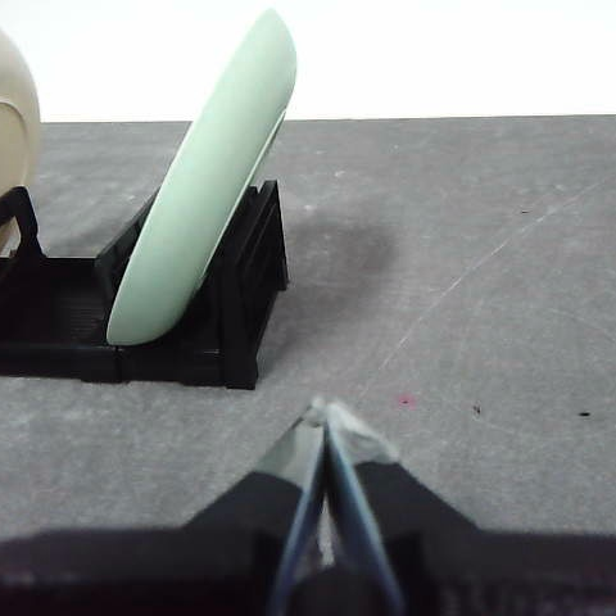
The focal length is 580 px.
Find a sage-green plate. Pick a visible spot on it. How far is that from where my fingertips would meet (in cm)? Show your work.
Where the fingertips would meet: at (326, 417), depth ≈ 13.4 cm
Sage-green plate: at (221, 153), depth ≈ 23.7 cm
Forward = object depth - fingertip depth = 23.7 - 13.4 = 10.3 cm
Right of the fingertips ≈ -4.3 cm
Down from the fingertips ≈ -8.9 cm
Total distance = sqrt(forward^2 + right^2 + down^2) = sqrt(10.3^2 + (-4.3)^2 + (-8.9)^2) = 14.3 cm
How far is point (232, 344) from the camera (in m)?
0.308
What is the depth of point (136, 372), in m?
0.329
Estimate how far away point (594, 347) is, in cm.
33.5
